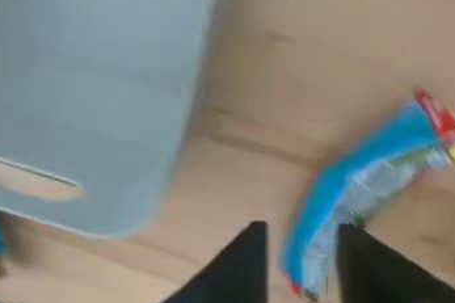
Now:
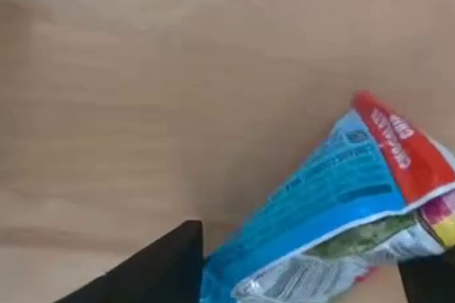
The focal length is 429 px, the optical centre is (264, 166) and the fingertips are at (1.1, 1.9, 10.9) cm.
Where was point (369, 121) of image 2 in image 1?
[420, 101]
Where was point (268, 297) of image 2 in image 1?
[362, 185]
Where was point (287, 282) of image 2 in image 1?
[373, 178]
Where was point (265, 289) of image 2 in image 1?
[362, 180]
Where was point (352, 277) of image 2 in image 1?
[406, 179]
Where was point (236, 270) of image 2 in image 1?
[349, 167]
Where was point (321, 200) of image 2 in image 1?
[396, 135]
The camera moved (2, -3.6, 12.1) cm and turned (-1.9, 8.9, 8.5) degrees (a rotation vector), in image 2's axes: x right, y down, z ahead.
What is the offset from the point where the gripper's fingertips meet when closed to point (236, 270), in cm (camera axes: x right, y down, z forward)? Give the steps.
In image 1: (349, 167)
Lens distortion: small
Corrected for the turn = (349, 167) rotated by (1.9, -8.9, -8.5) degrees = (280, 145)
Parallax in y = 145 - 270 = -125 px
Pixels from centre = 145 - 166 = -21 px
Depth = (focal length * move down - pixels from centre * move ahead) / parallax = (429 * (-3.6) - (-21) * 12.1) / (-125) = (-1544.4 - (-254.1)) / (-125) = -1290.3 / (-125) = 10.3 cm
Right of the camera = (x - centre x) * depth / focal length = (236 - 264) * 10.3 / 429 = -0.7 cm
Down from the camera = (y - centre y) * depth / focal length = (270 - 166) * 10.3 / 429 = 2.5 cm
From the fingertips = (right, down, depth) - fingertips = (-0.7, 2.5, 10.3) - (1.1, 1.9, 10.9) = (-1.8, 0.6, -0.6) cm
Between the fingers? yes
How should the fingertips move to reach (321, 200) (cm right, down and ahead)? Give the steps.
In image 1: (396, 135)
Lens distortion: small
Corrected for the turn = (396, 135) rotated by (1.9, -8.9, -8.5) degrees = (320, 108)
Parallax in y = 108 - 200 = -92 px
Pixels from centre = 108 - 166 = -58 px
Depth = (focal length * move down - pixels from centre * move ahead) / parallax = (429 * (-3.6) - (-58) * 12.1) / (-92) = (-1544.4 - (-701.8)) / (-92) = -842.6 / (-92) = 9.2 cm
Right of the camera = (x - centre x) * depth / focal length = (321 - 264) * 9.2 / 429 = 1.2 cm
Down from the camera = (y - centre y) * depth / focal length = (200 - 166) * 9.2 / 429 = 0.7 cm
From the fingertips = (right, down, depth) - fingertips = (1.2, 0.7, 9.2) - (1.1, 1.9, 10.9) = (0.1, -1.2, -1.7) cm
Between the fingers? maybe
